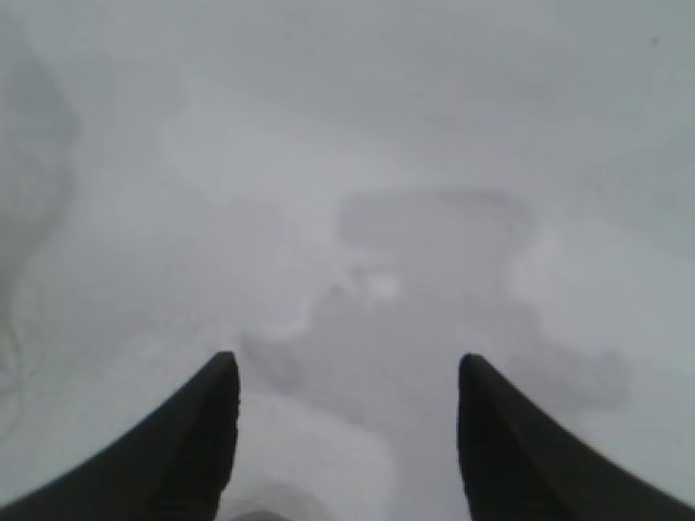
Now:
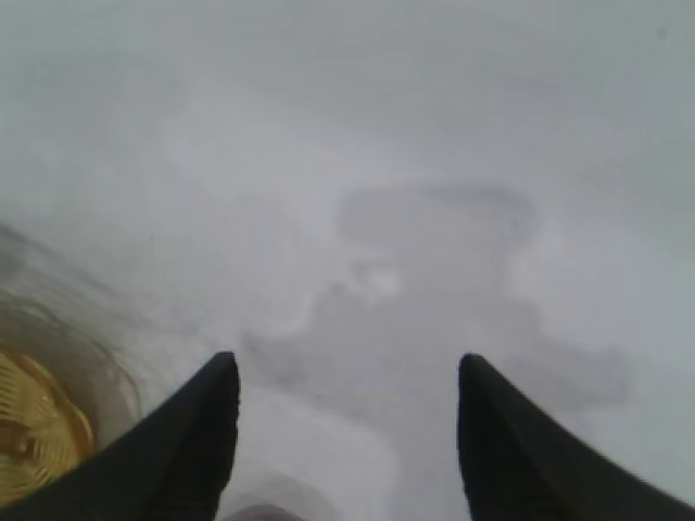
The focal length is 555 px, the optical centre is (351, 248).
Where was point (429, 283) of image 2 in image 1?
[427, 286]
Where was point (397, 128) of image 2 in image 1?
[394, 131]
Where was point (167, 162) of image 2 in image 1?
[163, 165]
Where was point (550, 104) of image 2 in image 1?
[546, 107]
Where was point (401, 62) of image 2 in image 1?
[397, 65]
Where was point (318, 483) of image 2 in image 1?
[316, 489]
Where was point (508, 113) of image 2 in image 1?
[505, 116]
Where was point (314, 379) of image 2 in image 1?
[311, 383]
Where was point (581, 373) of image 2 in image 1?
[579, 376]
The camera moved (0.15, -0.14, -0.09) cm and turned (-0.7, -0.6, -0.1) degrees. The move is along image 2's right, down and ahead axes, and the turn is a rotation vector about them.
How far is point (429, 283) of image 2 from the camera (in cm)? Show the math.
Same point in image 1: (427, 286)
Lens distortion: small
Corrected for the turn = (427, 286) rotated by (0.7, 0.6, 0.1) degrees = (433, 279)
Disparity in x = 433 - 429 = 4 px, too small to triangulate
Estimated depth: about 24.4 cm
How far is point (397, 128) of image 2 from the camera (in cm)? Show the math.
Same point in image 1: (394, 131)
Lens distortion: small
Corrected for the turn = (394, 131) rotated by (0.7, 0.6, 0.1) degrees = (400, 124)
Disparity in y = 124 - 128 = -4 px, too small to triangulate
Estimated depth: about 24.9 cm
